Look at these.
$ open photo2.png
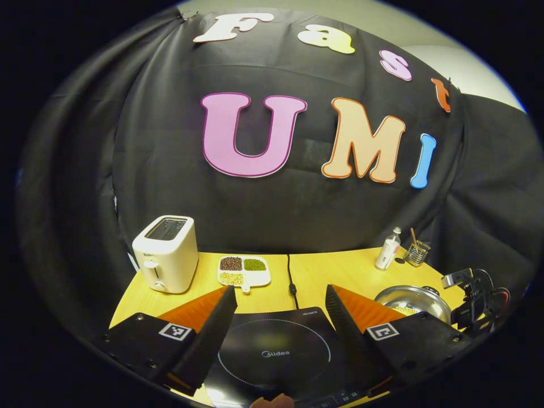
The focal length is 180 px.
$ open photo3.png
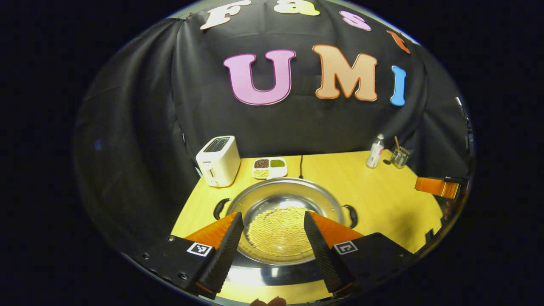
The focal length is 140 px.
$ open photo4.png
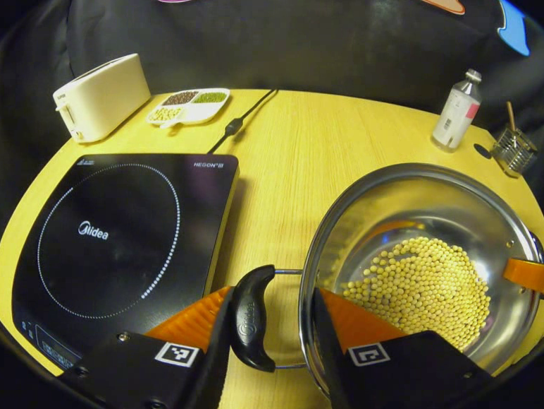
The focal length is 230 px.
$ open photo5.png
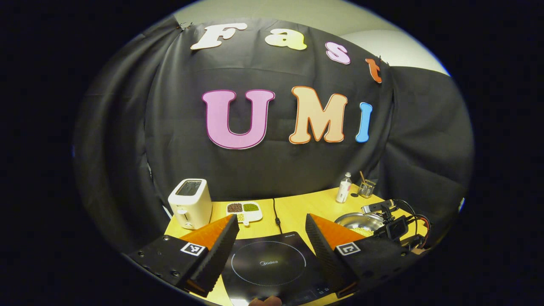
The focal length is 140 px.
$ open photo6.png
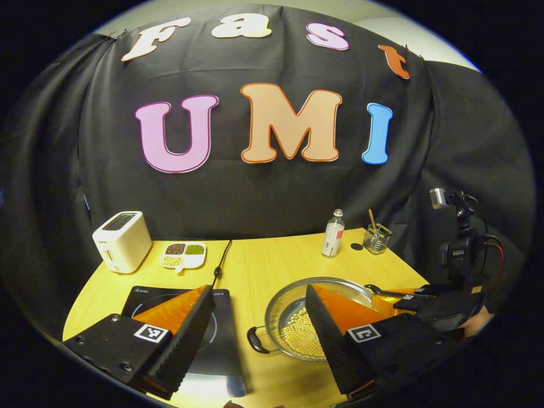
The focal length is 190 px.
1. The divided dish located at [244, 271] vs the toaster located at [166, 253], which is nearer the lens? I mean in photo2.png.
toaster
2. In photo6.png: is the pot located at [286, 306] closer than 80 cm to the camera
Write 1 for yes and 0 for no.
1
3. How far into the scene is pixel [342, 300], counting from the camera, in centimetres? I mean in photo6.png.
11.3
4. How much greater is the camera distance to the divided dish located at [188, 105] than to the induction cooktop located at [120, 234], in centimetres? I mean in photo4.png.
20.1
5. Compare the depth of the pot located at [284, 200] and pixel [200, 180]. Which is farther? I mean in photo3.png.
pixel [200, 180]
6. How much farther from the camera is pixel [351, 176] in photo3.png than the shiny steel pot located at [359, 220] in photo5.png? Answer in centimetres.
12.2
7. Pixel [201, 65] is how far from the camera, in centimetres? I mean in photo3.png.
42.4
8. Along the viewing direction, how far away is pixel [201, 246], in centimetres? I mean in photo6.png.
59.8
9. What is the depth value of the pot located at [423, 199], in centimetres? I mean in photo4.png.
18.1
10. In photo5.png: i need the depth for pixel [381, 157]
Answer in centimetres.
86.2
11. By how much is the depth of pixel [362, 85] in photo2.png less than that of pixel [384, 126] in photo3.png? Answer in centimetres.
11.8
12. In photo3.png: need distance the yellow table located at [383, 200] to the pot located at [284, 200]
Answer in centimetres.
38.8
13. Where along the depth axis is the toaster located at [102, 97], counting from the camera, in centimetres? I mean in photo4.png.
28.2
